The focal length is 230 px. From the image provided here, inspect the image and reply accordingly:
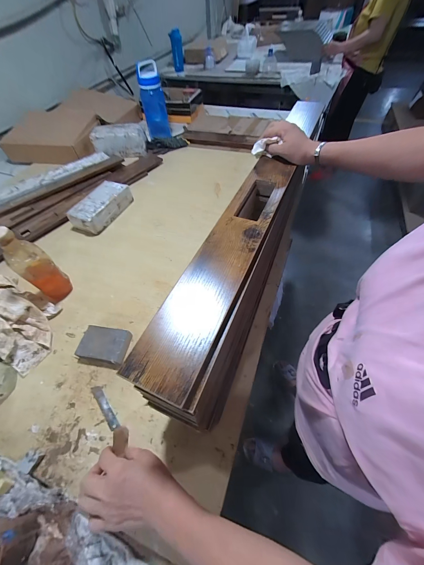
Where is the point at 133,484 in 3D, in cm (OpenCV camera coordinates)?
(-10.3, 26.6, 30.3)

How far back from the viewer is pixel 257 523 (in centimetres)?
93.9

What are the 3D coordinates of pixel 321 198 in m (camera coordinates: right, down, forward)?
(0.846, -0.650, 1.774)

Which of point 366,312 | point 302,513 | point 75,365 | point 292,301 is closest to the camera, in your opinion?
point 366,312

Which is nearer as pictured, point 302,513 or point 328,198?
point 302,513

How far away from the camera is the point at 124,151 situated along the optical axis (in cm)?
100.6

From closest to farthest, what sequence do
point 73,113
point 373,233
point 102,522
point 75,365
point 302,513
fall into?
1. point 102,522
2. point 75,365
3. point 302,513
4. point 73,113
5. point 373,233

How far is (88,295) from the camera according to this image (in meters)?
0.599

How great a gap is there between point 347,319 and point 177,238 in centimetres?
49.7

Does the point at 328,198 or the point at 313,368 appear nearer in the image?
the point at 313,368

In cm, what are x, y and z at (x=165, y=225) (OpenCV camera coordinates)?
(-14.8, -18.0, 72.9)

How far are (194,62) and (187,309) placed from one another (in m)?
2.345

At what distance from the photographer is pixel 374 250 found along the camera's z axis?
6.465ft

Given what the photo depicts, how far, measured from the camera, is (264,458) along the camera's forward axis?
3.365ft

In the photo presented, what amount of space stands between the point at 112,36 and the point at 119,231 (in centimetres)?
156.2

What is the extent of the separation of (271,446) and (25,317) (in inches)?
43.29

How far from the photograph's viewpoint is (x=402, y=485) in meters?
0.196

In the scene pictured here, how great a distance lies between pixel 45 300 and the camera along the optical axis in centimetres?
58.5

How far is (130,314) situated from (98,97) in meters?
1.260

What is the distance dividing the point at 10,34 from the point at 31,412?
5.430ft

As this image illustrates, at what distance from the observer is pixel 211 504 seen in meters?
0.348

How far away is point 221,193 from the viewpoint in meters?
0.860

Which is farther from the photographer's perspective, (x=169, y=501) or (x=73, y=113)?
(x=73, y=113)
